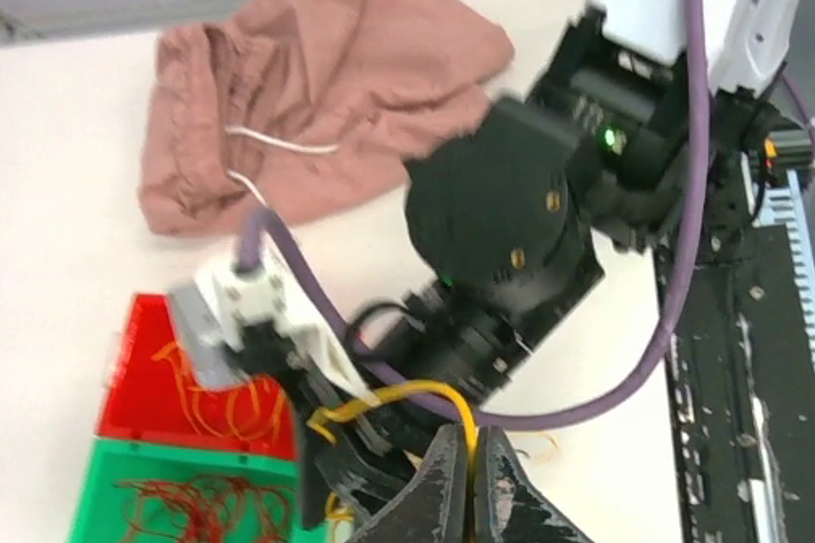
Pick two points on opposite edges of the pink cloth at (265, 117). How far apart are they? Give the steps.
True size: about 35.4 cm
Endpoints: (139, 189), (464, 5)
Size in pixels = sqrt((464 - 139)^2 + (189 - 5)^2) = 373 px
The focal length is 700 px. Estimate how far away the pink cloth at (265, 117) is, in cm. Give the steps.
Distance = focal length * true size / size in pixels = 700 * 35.4 / 373 = 66.4 cm
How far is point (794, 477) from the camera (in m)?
0.543
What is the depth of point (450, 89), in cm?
65.4
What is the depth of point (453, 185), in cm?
23.4
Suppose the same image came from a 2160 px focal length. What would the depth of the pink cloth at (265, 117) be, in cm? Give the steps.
Distance = focal length * true size / size in pixels = 2160 * 35.4 / 373 = 205.0 cm
